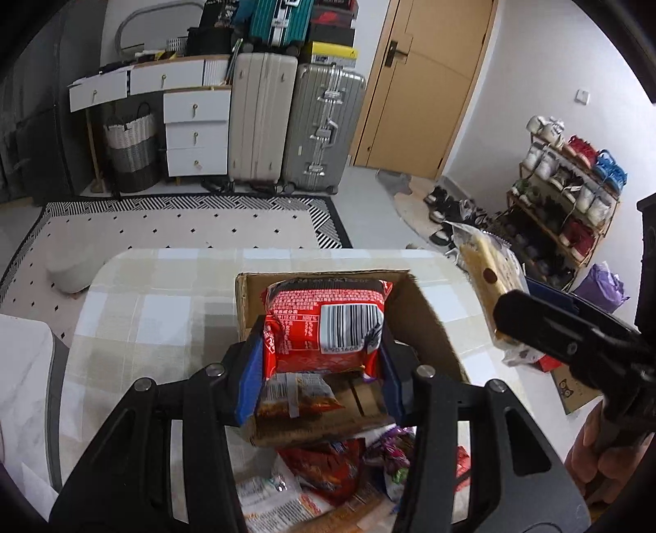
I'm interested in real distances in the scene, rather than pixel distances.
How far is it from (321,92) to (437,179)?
1.599 m

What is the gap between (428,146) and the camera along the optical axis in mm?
1918

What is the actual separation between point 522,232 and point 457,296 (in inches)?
51.74

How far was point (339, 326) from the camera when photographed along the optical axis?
10.1cm

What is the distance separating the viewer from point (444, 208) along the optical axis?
157.9cm

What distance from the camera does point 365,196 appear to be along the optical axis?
1.563 meters

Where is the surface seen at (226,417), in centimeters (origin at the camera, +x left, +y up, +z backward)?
(2.8, -4.5, -6.0)

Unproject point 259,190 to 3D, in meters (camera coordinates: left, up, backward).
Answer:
(0.339, 0.382, -1.329)

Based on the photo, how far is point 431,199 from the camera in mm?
1681

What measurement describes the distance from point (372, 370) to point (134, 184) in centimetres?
155.3

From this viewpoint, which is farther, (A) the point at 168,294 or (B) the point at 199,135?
(B) the point at 199,135

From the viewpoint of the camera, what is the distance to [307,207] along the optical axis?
1.327 m

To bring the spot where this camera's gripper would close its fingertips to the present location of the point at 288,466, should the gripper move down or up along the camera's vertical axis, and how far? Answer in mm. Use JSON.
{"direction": "down", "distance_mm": 165}

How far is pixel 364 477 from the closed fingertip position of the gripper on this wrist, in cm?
19.4

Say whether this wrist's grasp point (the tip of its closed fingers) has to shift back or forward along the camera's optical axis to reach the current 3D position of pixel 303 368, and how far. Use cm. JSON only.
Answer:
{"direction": "back", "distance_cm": 2.6}

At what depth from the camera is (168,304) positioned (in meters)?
0.314

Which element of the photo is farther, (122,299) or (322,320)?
(122,299)

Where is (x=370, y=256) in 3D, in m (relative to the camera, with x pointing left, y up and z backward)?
(-0.090, 0.008, -0.469)

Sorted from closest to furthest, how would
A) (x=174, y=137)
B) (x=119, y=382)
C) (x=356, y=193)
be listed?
1. (x=119, y=382)
2. (x=174, y=137)
3. (x=356, y=193)

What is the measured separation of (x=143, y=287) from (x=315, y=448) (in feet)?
1.067

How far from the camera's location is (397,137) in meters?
1.803

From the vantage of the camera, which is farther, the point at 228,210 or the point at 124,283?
the point at 228,210

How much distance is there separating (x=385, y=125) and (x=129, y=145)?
1.726 metres

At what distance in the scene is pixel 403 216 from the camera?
58.88 inches

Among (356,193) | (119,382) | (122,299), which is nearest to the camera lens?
(119,382)

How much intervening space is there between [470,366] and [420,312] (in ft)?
0.607

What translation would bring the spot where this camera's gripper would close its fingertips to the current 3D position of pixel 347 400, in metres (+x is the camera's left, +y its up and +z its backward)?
(-0.029, -0.127, -0.133)
